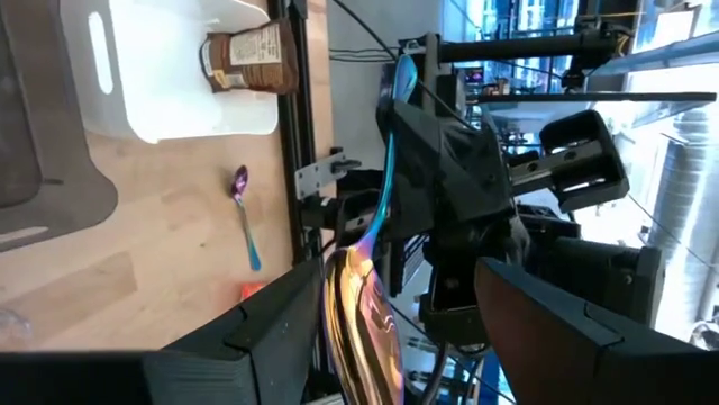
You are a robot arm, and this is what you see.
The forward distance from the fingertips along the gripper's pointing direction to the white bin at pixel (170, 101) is 31.5 centimeters.
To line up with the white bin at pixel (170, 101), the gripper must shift left.
